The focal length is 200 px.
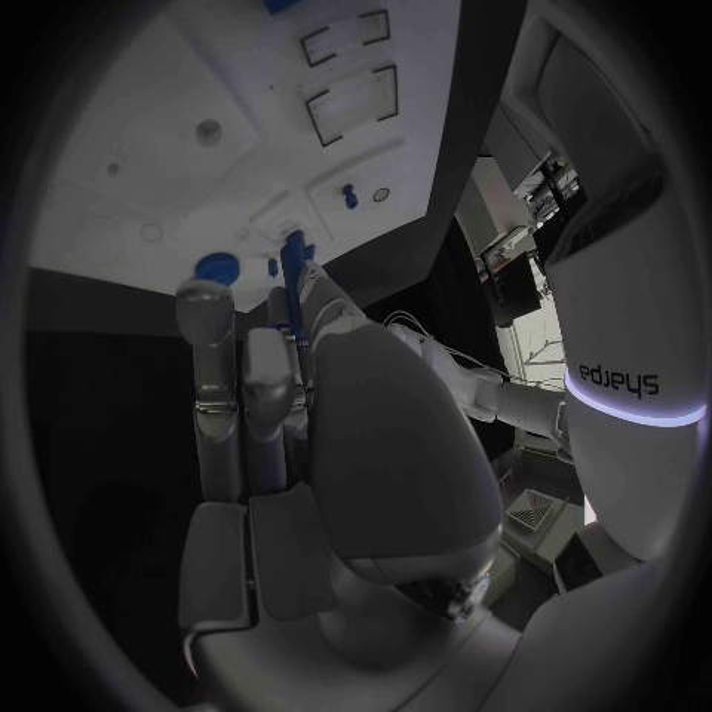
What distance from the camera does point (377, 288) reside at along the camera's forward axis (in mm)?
598

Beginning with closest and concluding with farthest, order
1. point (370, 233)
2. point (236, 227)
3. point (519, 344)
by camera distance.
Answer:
point (236, 227), point (370, 233), point (519, 344)

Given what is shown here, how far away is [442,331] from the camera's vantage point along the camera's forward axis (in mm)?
1414

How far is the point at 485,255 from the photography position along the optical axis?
1318 millimetres

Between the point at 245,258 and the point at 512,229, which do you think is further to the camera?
the point at 512,229

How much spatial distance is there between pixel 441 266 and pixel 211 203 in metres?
1.567

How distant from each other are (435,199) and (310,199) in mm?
212

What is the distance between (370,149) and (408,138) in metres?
0.044

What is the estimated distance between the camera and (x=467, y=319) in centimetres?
136.7

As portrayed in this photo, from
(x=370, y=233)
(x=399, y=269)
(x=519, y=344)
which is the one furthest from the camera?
(x=519, y=344)

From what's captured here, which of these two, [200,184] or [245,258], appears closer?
[200,184]

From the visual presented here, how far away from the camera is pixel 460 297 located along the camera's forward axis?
137.5cm

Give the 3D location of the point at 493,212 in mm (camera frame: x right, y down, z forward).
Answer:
(1000, -803, 1056)

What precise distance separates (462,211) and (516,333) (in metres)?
2.435

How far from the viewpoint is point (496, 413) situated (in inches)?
17.37

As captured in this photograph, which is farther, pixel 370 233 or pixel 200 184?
pixel 370 233

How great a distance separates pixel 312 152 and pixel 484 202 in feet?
4.974

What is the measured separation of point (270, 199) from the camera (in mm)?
173

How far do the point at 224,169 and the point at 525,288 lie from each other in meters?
1.774

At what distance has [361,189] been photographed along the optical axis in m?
0.203

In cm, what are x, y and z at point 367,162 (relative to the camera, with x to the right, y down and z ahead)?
(1.6, -15.9, 16.9)

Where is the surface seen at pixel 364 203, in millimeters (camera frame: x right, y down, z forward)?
(17, -157, 230)

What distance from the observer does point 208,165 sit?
10.2cm
